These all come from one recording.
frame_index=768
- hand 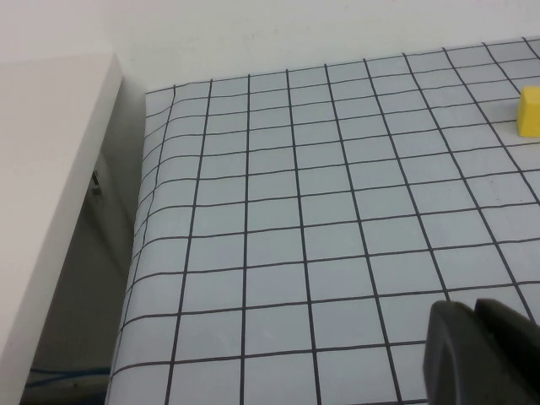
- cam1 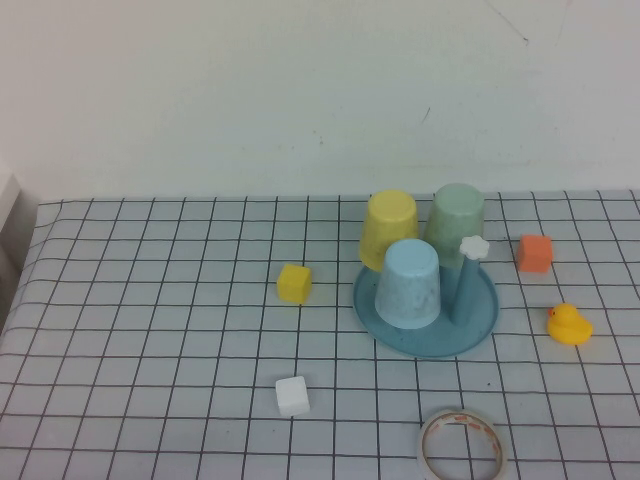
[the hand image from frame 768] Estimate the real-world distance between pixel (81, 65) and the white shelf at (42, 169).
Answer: 25.4 centimetres
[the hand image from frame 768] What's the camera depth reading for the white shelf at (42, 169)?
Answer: 55.5 centimetres
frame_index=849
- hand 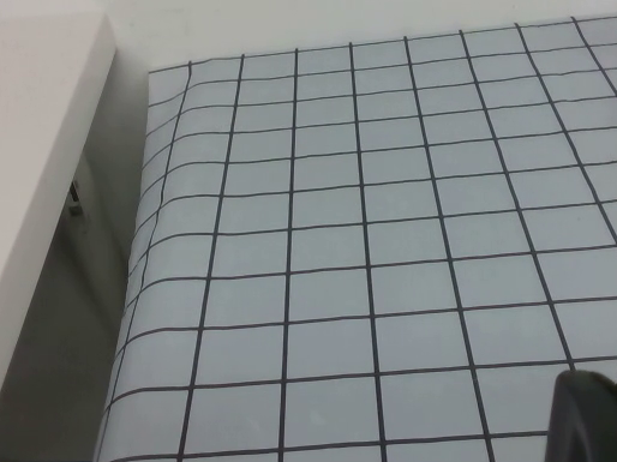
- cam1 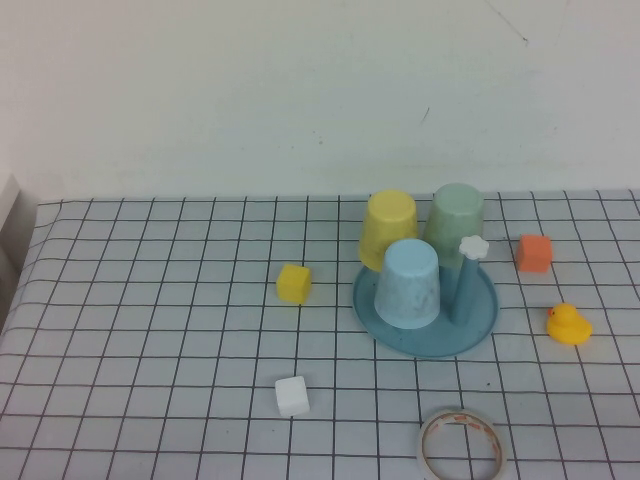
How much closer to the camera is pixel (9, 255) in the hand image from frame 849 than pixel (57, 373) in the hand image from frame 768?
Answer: 42.9 centimetres
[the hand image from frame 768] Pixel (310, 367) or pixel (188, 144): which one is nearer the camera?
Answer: pixel (310, 367)
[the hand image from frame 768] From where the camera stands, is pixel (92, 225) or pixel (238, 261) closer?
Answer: pixel (238, 261)
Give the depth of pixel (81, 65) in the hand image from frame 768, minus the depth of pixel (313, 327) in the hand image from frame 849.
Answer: 29.1 centimetres
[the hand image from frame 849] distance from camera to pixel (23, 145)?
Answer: 59.2 centimetres
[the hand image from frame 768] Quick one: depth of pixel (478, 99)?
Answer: 62.1 centimetres
